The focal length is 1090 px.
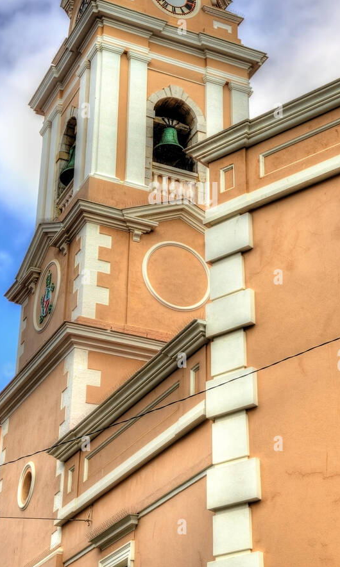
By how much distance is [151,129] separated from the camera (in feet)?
75.3

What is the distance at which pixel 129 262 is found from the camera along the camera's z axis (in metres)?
20.8

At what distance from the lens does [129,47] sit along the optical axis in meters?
23.6

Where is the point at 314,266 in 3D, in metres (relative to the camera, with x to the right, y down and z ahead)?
(1.52, -0.18, 11.51)

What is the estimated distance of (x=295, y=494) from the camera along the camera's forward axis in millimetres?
10606

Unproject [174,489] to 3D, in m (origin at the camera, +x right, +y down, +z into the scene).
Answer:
(0.05, 2.43, 13.00)

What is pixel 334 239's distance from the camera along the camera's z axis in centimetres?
1142

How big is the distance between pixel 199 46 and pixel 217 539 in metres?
15.6

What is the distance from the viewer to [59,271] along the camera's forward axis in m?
21.7

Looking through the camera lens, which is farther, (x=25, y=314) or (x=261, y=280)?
(x=25, y=314)

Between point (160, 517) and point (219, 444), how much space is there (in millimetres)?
2314

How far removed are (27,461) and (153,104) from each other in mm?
8073

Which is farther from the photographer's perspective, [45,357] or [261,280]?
[45,357]

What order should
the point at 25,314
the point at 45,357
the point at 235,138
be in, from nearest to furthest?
the point at 235,138
the point at 45,357
the point at 25,314

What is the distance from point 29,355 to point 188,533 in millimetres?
10444

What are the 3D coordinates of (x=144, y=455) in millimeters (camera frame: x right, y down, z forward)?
(-325, 2204, 14130)

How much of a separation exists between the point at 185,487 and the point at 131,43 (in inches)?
528

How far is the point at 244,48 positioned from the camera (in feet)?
82.4

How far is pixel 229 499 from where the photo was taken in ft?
36.5

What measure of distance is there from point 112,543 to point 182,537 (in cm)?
253

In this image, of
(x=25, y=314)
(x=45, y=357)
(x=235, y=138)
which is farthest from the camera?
(x=25, y=314)

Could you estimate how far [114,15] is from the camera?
77.1 ft
